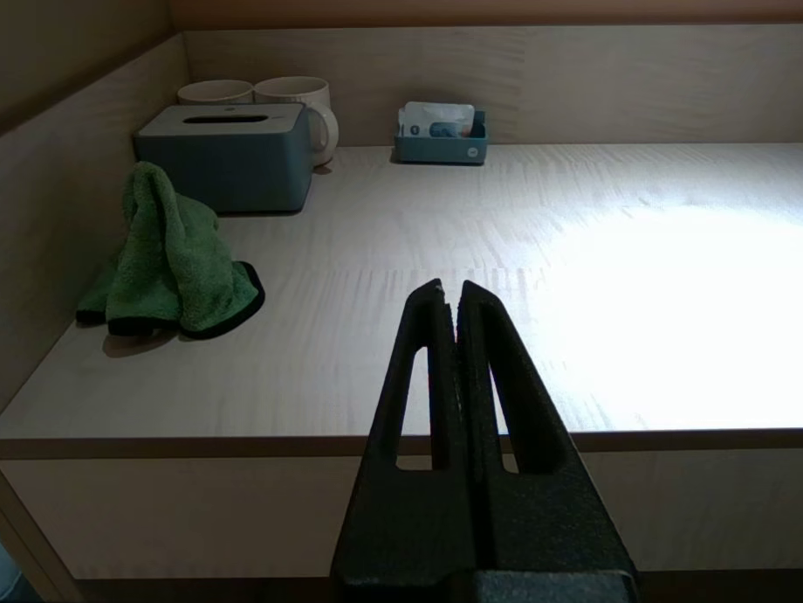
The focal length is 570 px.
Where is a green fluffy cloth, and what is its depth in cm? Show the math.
Position in the image: (172, 285)
Endpoints: (124, 246), (263, 300)
Apparent size = √((263 − 124)² + (300 − 246)²) = 149 px
Actual size ≈ 11.3 cm
Depth = focal length × actual size ÷ apparent size = 570 × 11.3 ÷ 149 = 43.2 cm
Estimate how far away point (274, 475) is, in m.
0.380
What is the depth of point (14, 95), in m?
0.416
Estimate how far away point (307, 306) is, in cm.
47.5
